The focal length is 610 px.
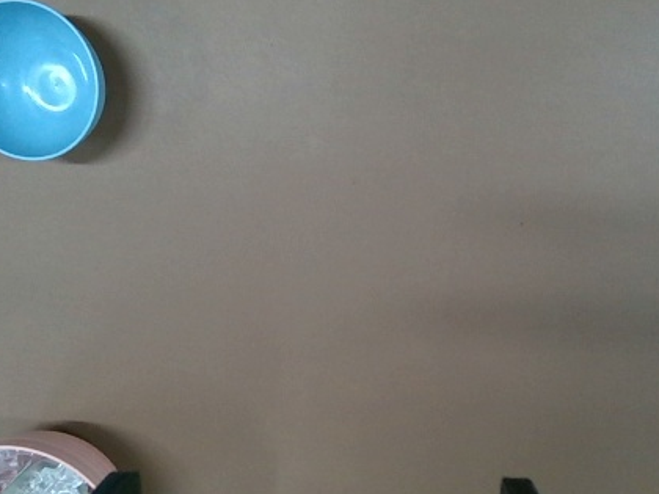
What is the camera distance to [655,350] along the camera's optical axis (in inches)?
23.29

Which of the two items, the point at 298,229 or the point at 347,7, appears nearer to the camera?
the point at 347,7

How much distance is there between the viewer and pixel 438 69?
56.1 centimetres

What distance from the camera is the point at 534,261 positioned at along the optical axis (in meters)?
0.585

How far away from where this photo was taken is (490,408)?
0.618m

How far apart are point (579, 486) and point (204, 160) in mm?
517

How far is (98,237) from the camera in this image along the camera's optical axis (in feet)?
2.032

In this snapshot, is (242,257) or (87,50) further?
(242,257)

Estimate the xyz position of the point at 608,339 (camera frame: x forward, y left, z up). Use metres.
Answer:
(0.593, -0.281, -0.093)

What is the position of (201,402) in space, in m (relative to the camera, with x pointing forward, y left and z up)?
(0.644, 0.135, -0.165)

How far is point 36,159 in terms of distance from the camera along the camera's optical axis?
55.3 cm

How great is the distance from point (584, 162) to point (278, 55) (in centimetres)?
30.2

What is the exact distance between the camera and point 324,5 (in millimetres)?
559

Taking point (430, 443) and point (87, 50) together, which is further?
point (430, 443)

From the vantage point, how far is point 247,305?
619 millimetres

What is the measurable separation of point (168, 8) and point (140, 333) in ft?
1.039

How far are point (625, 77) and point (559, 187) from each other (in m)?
0.113

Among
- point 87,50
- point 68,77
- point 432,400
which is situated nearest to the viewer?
point 87,50

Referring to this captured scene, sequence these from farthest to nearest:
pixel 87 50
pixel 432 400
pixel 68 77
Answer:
pixel 432 400 > pixel 68 77 > pixel 87 50

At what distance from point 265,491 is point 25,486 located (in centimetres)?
24.5

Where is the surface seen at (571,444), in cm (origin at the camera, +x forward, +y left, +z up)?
(61.7, -25.6, -20.9)

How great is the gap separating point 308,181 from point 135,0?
225 millimetres

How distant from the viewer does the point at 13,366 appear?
65.5 centimetres
